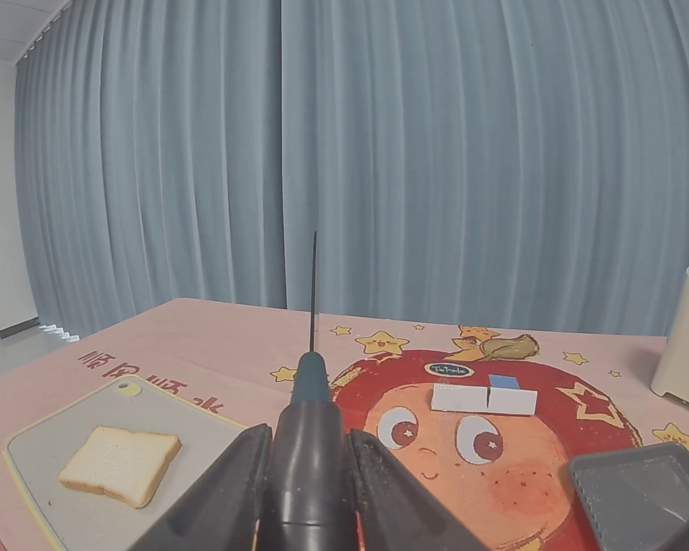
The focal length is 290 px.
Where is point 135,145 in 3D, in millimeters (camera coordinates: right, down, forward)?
(-1047, -681, 1184)

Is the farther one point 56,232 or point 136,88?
point 56,232

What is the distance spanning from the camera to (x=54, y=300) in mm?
1809

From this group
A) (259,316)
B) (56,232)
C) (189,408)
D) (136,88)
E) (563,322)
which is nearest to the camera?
(189,408)

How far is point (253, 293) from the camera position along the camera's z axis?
1.20m

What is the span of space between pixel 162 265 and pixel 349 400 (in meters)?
1.41

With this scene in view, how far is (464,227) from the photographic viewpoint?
0.94m

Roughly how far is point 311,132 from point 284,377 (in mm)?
914

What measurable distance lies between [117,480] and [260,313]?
16.78 inches

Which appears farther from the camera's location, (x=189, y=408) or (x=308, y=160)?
(x=308, y=160)

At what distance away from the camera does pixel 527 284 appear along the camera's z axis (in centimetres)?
92.7

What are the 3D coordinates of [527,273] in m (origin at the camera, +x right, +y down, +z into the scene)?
(0.629, -0.009, 0.919)

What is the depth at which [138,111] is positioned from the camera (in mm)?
1135

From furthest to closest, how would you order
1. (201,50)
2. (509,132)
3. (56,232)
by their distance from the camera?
(56,232)
(201,50)
(509,132)

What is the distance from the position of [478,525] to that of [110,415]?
37.1 cm

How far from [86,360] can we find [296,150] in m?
0.91

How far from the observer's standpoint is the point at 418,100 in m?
0.89

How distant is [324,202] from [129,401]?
0.90m

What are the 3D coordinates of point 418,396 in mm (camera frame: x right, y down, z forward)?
(88, 141, 323)

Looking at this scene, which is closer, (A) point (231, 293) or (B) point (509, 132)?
(B) point (509, 132)

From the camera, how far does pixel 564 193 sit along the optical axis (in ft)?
2.73

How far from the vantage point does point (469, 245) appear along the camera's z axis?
0.95 meters

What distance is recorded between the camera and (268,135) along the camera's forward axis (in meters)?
1.00
